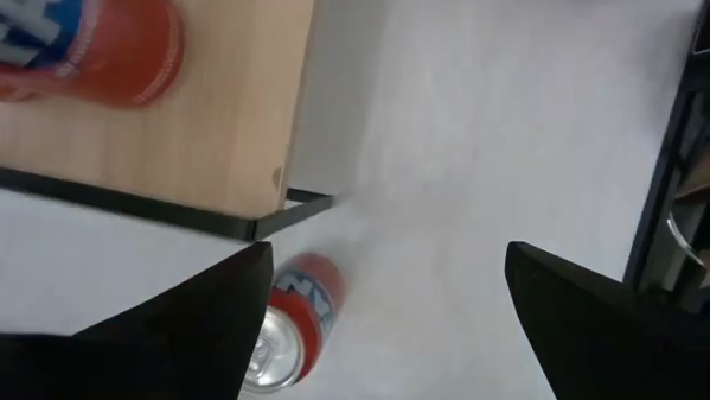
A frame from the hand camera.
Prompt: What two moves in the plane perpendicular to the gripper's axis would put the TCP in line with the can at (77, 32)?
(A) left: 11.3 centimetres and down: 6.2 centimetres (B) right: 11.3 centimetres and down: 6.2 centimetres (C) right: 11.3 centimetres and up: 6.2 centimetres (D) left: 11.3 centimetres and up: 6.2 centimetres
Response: D

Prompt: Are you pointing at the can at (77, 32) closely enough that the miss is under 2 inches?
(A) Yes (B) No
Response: B

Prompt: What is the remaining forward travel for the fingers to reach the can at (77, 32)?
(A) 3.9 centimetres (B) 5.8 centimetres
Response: B

